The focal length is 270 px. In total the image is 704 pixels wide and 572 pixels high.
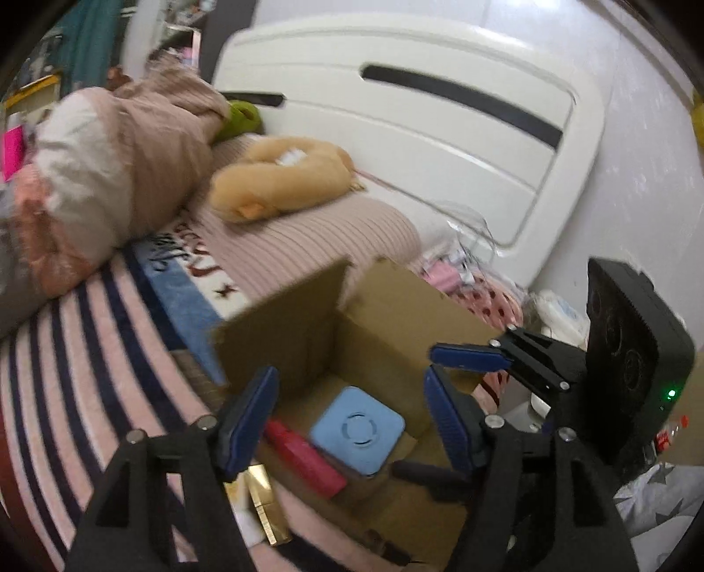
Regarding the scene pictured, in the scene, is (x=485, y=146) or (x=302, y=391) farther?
(x=485, y=146)

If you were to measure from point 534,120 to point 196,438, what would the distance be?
0.68m

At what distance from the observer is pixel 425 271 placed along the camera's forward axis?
46.5 cm

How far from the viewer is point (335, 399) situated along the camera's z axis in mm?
299

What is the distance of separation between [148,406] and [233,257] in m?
0.28

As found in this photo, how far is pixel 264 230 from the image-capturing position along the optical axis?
1.370ft

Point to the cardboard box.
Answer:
[387, 316]

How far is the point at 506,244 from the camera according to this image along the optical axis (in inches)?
20.89

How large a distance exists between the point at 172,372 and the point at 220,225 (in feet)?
0.96

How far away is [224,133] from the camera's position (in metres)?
0.59

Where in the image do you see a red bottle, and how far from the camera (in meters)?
(304, 457), 0.221 meters

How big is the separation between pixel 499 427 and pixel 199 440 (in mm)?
94

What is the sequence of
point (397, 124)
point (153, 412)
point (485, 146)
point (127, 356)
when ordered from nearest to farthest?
point (153, 412) → point (127, 356) → point (485, 146) → point (397, 124)

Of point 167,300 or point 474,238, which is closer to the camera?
point 167,300

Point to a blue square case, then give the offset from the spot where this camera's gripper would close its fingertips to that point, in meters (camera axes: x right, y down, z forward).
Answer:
[358,428], offset (0.007, 0.100, 0.124)

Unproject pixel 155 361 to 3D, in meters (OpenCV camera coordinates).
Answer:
(-0.262, 0.086, 0.283)

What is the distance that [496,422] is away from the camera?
0.07m

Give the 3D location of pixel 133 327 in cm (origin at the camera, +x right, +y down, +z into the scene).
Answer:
(-33.0, 4.6, 30.8)

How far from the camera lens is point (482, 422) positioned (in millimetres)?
75

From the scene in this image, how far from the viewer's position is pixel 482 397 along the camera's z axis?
351 mm
